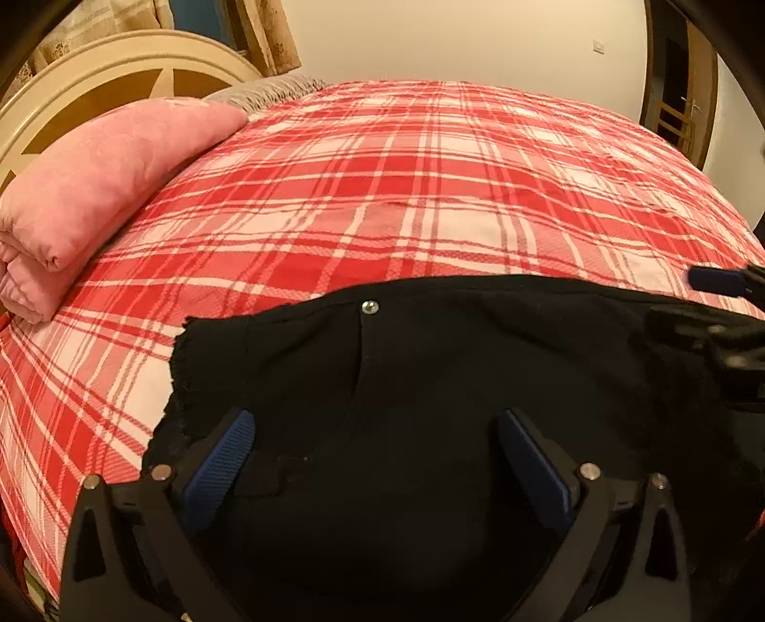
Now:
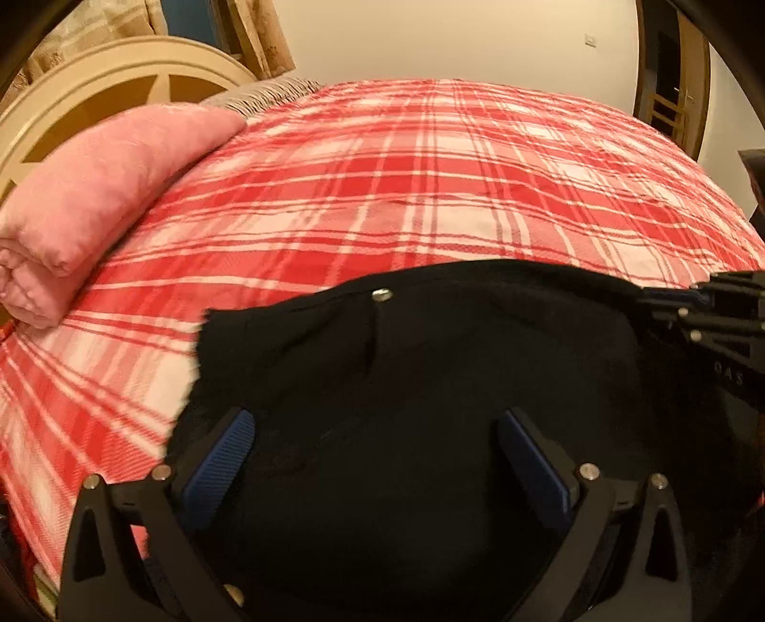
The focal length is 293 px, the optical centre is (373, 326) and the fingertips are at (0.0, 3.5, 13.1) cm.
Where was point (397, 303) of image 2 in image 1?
[387, 314]
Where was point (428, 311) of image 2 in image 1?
[424, 323]
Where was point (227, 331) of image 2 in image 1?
[218, 337]
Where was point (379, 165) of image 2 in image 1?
[380, 165]
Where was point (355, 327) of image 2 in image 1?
[347, 336]
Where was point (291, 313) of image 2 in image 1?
[277, 323]
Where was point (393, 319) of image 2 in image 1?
[383, 330]
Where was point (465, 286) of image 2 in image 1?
[466, 296]
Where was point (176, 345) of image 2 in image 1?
[159, 349]
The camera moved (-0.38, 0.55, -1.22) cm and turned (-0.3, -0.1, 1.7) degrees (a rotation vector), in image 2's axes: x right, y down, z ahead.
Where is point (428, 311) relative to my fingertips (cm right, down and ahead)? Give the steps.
In image 1: (424, 323)
Lens distortion: small
With the camera's turn undone = (424, 323) rotated by (0.3, 0.1, -1.7) degrees = (424, 320)
Shift in y = 320 - 311 = 9 px, too small to triangulate
Depth: about 14.8 cm
Right of the camera = (x - centre x) * depth / focal length = (428 - 373) * 14.8 / 293 = 2.8 cm
Down from the camera = (y - centre y) * depth / focal length = (311 - 326) * 14.8 / 293 = -0.8 cm
From the fingertips = (right, down, depth) - fingertips = (2.8, -0.8, 14.8) - (0.0, 3.5, 13.1) = (2.8, -4.3, 1.7) cm
Between the fingers? no
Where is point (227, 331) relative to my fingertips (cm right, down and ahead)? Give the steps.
In image 1: (218, 337)
Lens distortion: too large to triangulate
Depth: about 15.7 cm
Right of the camera: about -8.6 cm
Down from the camera: about 0.3 cm
From the fingertips = (right, down, depth) - fingertips = (-8.6, 0.3, 15.7) - (0.0, 3.5, 13.1) = (-8.6, -3.2, 2.6) cm
Between the fingers? no
